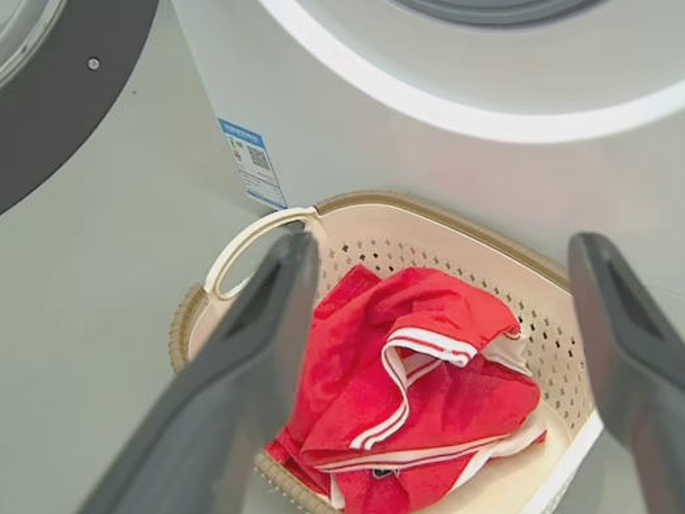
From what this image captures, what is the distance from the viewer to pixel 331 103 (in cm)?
49.0

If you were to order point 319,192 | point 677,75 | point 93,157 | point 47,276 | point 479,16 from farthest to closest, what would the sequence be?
point 93,157, point 47,276, point 319,192, point 479,16, point 677,75

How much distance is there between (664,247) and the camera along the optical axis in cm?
37.3

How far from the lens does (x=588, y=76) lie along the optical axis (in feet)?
1.130

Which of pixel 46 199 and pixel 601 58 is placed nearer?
pixel 601 58

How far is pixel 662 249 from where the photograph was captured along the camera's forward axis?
376mm

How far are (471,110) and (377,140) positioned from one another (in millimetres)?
90

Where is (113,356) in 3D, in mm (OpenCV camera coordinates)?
(-205, 88, 614)

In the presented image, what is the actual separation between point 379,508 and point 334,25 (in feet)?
1.098

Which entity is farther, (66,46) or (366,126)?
(366,126)

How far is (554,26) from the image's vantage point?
13.38 inches

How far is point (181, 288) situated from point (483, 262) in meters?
0.321

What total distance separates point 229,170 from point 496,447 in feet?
1.497

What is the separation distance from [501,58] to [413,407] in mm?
234

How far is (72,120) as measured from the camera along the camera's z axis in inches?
16.99

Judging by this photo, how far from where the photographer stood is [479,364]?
453 mm

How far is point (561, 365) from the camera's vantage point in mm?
451

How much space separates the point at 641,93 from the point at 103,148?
2.240ft

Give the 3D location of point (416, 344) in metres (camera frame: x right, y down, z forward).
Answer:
(0.045, 0.053, 0.397)

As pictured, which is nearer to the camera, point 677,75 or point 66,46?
point 677,75

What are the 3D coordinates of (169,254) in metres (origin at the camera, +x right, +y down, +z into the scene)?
(-0.178, -0.004, 0.694)

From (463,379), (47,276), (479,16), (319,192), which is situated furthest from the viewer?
(47,276)

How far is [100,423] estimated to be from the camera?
1.868 ft
